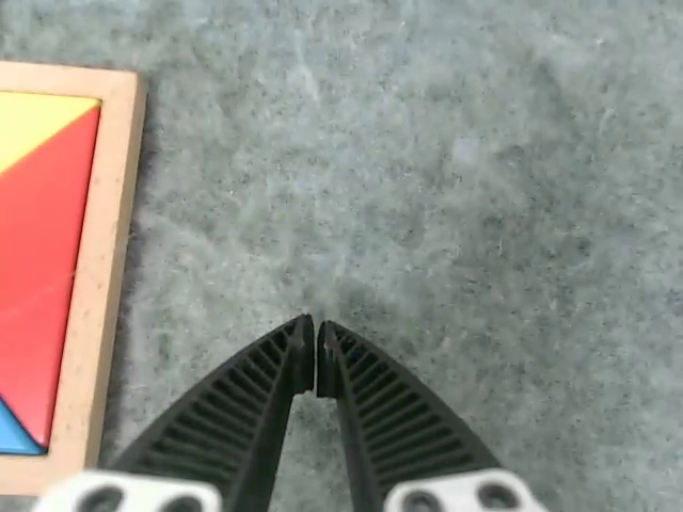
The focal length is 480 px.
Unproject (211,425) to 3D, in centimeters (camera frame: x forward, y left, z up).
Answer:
(8.8, 2.2, -3.2)

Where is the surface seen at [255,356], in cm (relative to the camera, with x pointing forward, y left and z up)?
(10.9, 1.8, -2.4)

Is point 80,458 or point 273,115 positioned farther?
point 273,115

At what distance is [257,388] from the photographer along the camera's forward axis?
0.098 meters

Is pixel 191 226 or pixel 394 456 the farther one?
pixel 191 226

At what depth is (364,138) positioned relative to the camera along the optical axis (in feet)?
0.507

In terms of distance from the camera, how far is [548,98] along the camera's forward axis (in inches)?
6.27

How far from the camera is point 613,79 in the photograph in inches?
6.35

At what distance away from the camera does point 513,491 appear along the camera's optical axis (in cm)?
7.4

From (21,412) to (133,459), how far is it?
0.067 metres

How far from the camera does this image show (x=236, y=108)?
0.155m

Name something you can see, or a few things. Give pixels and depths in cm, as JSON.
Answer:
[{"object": "tray", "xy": [107, 267], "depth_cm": 13.4}]

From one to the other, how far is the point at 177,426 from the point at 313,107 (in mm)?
106

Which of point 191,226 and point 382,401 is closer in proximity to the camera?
point 382,401

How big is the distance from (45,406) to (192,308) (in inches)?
1.73

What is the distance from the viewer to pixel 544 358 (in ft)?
0.471

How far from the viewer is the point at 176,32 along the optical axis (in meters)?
0.159

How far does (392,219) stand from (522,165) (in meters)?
0.046
